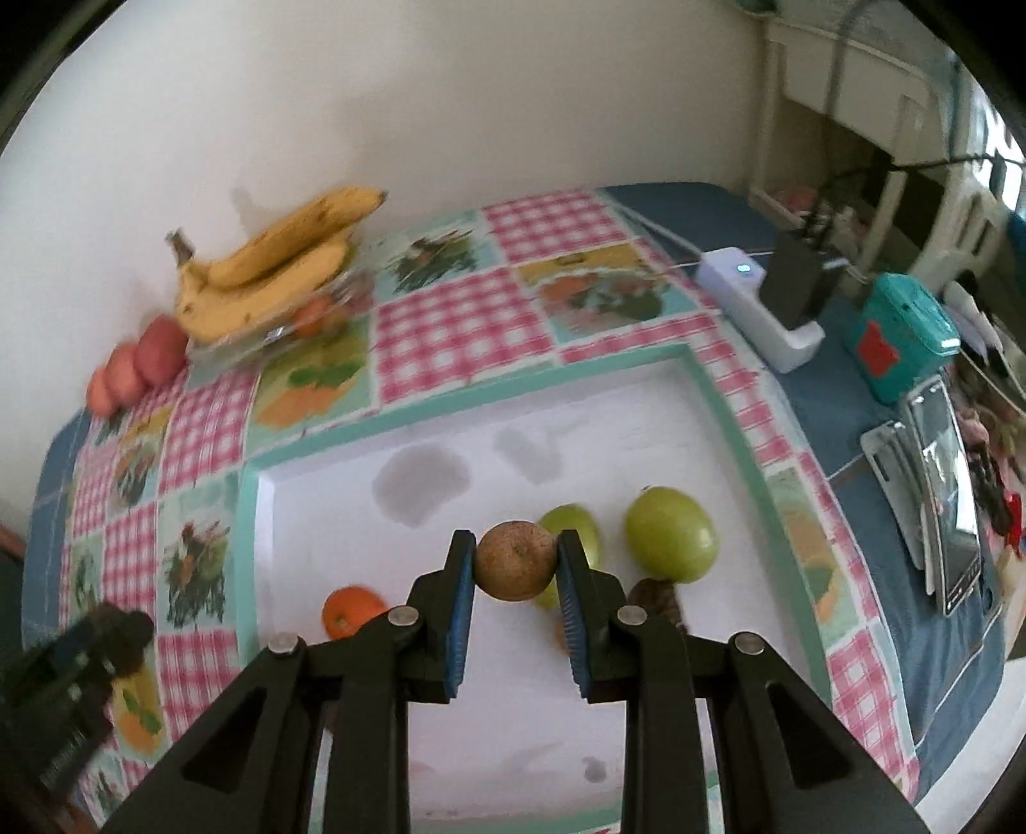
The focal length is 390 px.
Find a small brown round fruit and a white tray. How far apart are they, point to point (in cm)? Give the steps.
Small brown round fruit: pixel (514, 560), depth ≈ 11.0 cm
White tray: pixel (518, 745), depth ≈ 15.1 cm
Gap in the image plane ≈ 11.6 cm
Depth gap = 15.1 − 11.0 = 4.1 cm
Distance = √(gap in the image plane² + depth gap²) = √(11.6² + 4.1²) = 12.3 cm
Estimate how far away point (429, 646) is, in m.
0.07
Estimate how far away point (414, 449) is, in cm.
23.7
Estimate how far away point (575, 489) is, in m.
0.21
